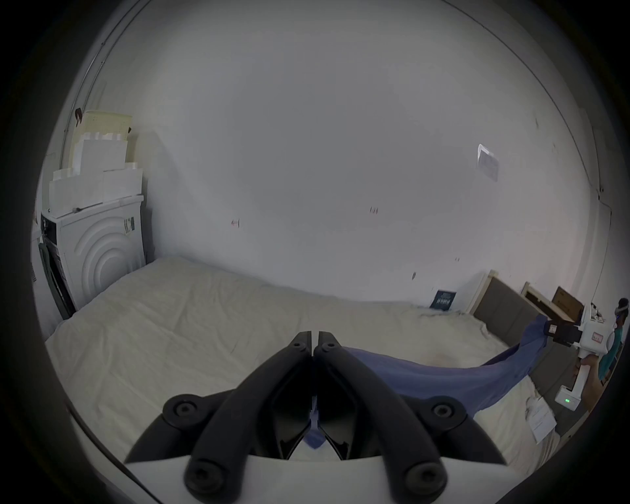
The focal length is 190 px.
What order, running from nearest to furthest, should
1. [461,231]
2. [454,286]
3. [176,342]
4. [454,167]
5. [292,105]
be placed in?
[176,342], [292,105], [454,167], [461,231], [454,286]

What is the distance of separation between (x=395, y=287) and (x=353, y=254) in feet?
1.07

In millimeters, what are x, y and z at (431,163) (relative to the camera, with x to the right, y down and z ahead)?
(580, -446, 746)

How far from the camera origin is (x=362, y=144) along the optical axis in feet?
2.42

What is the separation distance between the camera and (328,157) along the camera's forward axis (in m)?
0.77

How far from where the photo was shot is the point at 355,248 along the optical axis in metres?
0.90

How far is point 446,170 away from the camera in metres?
0.75

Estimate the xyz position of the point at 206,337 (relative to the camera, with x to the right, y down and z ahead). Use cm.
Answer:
(-35.0, 27.1, 49.0)

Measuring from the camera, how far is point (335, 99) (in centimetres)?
66.5

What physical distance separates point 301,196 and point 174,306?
712mm

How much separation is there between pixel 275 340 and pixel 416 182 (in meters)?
0.92

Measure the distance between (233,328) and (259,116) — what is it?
0.91 m

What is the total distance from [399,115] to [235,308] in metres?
1.13

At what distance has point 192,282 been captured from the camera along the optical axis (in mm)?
727

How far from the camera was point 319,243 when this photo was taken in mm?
894

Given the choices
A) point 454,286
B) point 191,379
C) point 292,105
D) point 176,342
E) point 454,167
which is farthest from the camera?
point 454,286

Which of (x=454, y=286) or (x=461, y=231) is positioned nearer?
(x=461, y=231)

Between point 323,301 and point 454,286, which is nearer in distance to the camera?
point 323,301

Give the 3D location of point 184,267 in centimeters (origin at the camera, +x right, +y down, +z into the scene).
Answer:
(-68.2, 8.0, 80.9)

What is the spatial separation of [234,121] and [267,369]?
1.01 m

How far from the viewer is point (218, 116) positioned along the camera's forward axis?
2.250 ft

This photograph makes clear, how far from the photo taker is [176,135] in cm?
70.6

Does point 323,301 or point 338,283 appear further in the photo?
point 338,283
